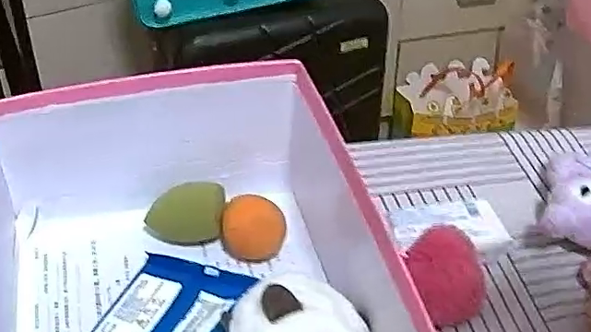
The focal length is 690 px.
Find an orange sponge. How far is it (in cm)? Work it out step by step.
Position in the image: (255, 226)
Edge pixels: (254, 195), (254, 263)
Apparent size = 263 - 195 = 68 px
Real size ≈ 4.2 cm
Distance from the camera = focal length · real size / apparent size = 690 · 4.2 / 68 = 42.6 cm
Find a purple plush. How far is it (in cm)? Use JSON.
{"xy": [570, 196], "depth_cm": 43.9}
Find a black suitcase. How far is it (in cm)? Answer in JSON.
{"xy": [318, 39], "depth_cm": 95.8}
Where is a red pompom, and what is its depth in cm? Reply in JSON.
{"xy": [445, 274], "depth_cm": 38.9}
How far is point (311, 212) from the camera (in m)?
0.432
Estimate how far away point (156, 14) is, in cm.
89.1
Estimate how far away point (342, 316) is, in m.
0.327
